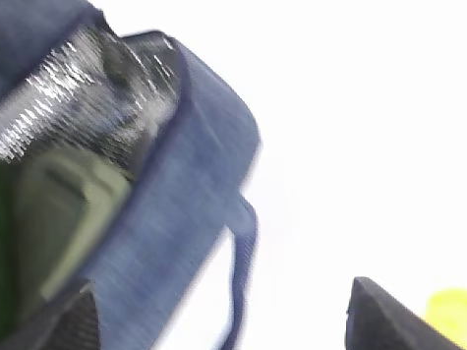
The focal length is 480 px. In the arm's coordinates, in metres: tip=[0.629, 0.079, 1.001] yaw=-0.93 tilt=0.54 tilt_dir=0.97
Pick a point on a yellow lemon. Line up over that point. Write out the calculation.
Yellow lemon: pixel (460, 314)
Where the gripper would land: (274, 270)
Offset right in the picture: about 0.123 m
Offset up in the picture: about -0.029 m
Picture right, in the arm's axes = (cos(yaw), sin(yaw)) = (cos(-0.93), sin(-0.93)) = (0.598, -0.802)
Picture up, in the arm's axes = (-sin(yaw), cos(yaw)) = (0.802, 0.598)
Move = offset right * picture right + offset up * picture up = 0.123 * (0.598, -0.802) + (-0.029) * (0.802, 0.598) = (0.050, -0.116) m
New position = tip + move = (0.629, 0.079) + (0.050, -0.116) = (0.679, -0.037) m
Length of the move = sqrt(0.050^2 + (-0.116)^2) = 0.126 m
Lined up before moving (within 0.02 m)? 0.126 >= 0.02, so no
